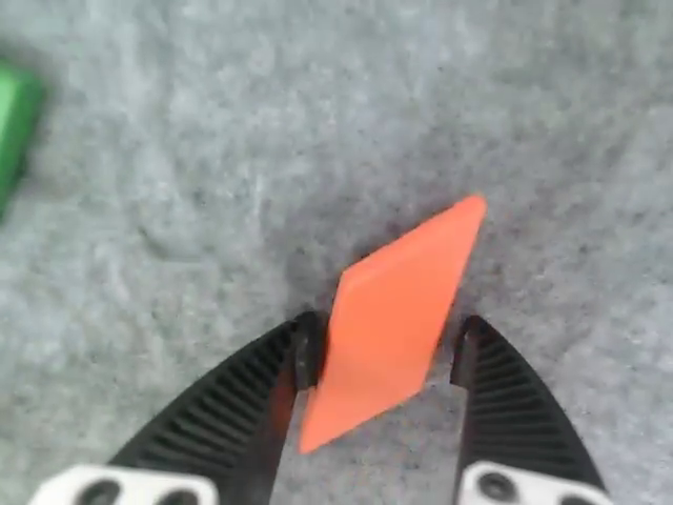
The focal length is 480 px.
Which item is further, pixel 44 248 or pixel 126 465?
pixel 44 248

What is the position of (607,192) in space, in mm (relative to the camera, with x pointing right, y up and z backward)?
(68, 14, -119)

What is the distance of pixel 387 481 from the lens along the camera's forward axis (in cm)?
14.4

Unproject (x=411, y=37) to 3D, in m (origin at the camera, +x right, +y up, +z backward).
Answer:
(0.017, 0.046, -0.104)

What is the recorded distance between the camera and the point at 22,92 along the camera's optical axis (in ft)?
0.32

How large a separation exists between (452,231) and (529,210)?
0.02 meters

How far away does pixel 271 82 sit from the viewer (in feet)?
0.34

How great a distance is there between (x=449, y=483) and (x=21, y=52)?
0.16m

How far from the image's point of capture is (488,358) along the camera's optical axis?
0.353 ft

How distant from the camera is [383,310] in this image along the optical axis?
4.65 inches

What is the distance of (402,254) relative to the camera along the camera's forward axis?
0.371 feet

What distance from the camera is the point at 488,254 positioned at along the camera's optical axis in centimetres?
12.2

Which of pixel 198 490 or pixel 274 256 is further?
pixel 274 256

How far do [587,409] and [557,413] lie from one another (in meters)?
0.06

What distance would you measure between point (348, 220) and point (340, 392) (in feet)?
0.15

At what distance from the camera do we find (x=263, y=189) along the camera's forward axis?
0.370 ft

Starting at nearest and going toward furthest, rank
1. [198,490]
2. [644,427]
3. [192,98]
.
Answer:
[198,490], [192,98], [644,427]
